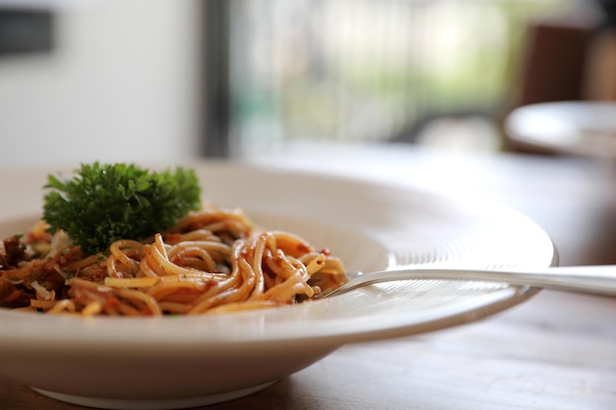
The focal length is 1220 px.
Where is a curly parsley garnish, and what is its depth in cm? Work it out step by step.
Location: (118, 204)
Edge pixels: (43, 211), (199, 192)
Size in the image = √((199 - 43)² + (211 - 192)²) = 157 px
Real size ≈ 5.5 cm
Depth = focal length · real size / size in the image = 1220 · 5.5 / 157 = 42.7 cm
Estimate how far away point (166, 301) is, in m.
0.382
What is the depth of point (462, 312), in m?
0.340
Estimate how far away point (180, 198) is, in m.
0.448
